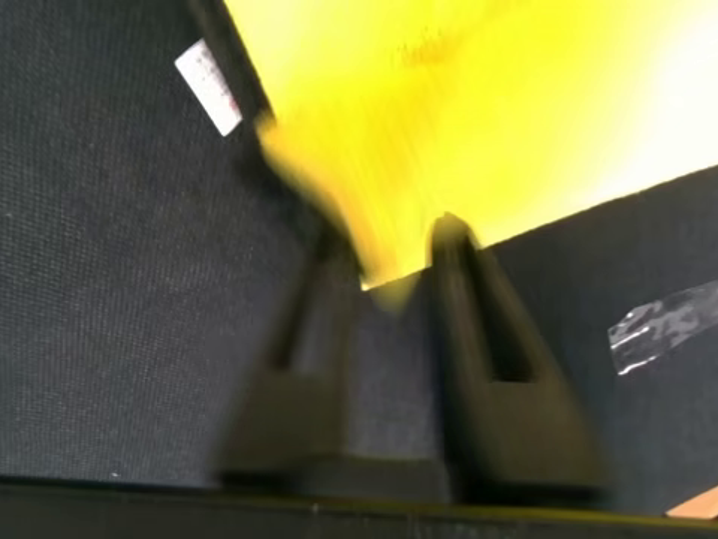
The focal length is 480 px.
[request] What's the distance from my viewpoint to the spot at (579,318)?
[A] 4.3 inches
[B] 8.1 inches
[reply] B
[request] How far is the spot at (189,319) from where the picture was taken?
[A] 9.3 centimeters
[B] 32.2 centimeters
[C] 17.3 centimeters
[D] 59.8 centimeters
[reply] C
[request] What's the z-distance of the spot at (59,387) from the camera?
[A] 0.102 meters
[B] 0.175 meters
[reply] B
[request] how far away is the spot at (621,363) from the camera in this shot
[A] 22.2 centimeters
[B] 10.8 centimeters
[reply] A
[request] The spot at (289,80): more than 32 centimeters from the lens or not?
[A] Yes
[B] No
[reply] B
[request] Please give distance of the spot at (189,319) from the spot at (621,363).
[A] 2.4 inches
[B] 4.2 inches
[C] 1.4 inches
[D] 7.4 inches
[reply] D
